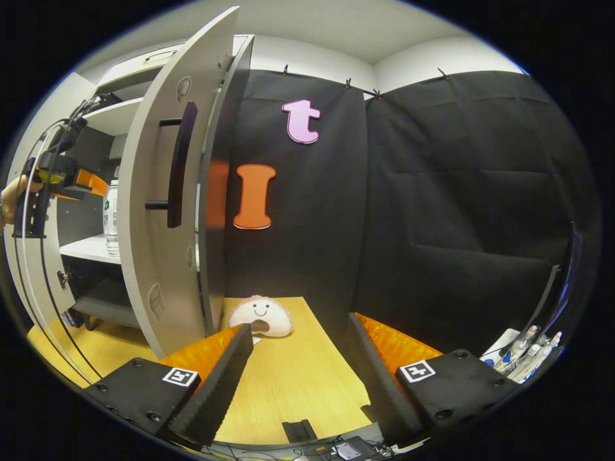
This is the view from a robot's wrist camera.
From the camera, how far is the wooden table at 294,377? 42.4 cm
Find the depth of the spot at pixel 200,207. 36.7 cm
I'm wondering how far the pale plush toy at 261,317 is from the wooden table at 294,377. 25.1 cm
